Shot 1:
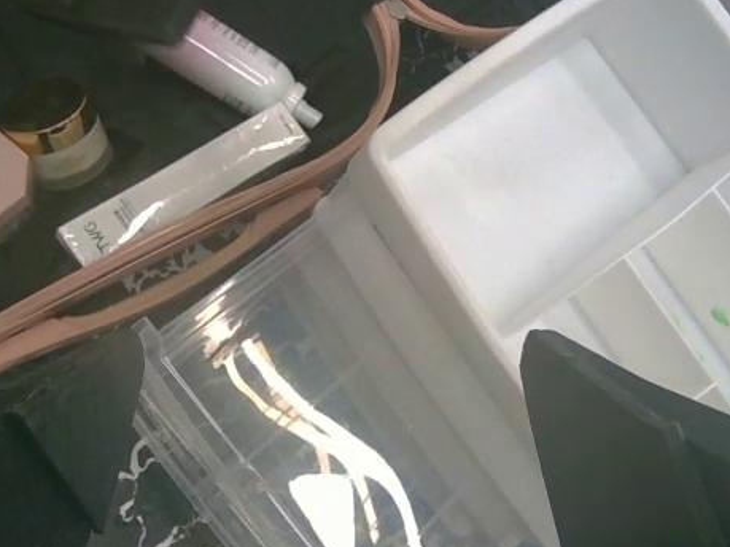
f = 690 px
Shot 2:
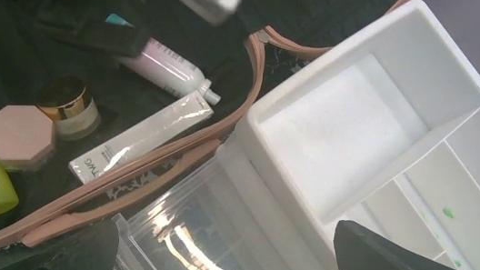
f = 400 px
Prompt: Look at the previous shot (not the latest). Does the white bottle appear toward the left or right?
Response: left

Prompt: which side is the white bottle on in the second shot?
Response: left

